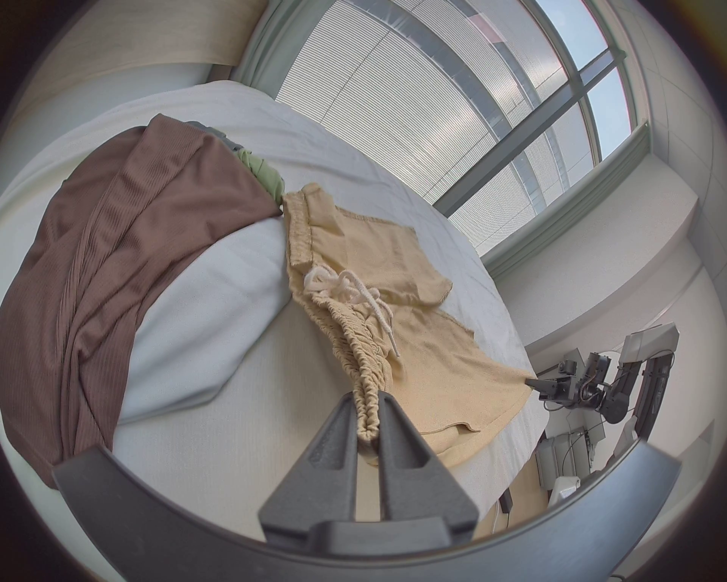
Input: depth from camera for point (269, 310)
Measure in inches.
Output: 7.6 inches
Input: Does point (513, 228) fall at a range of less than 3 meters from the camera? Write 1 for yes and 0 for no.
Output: 1
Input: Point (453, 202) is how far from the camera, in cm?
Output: 132.2 centimeters
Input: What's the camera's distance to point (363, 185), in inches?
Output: 23.0 inches
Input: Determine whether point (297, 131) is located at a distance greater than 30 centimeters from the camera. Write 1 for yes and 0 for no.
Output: 1
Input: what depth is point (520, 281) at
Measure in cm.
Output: 163.7 centimeters
